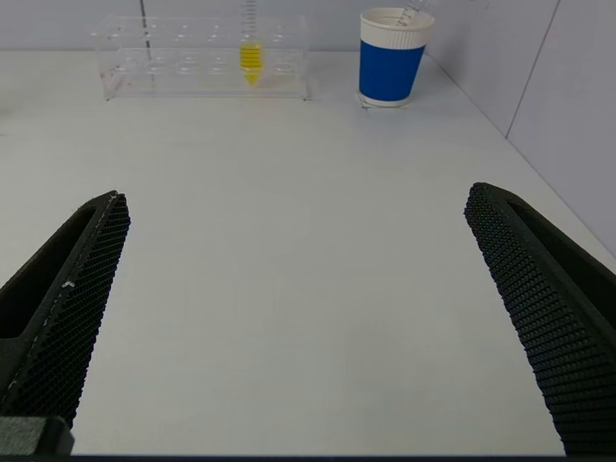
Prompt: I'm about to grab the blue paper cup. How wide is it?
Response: Roughly 2.5 inches.

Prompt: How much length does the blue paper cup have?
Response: Roughly 4.3 inches.

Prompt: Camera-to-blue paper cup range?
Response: Roughly 18.0 inches.

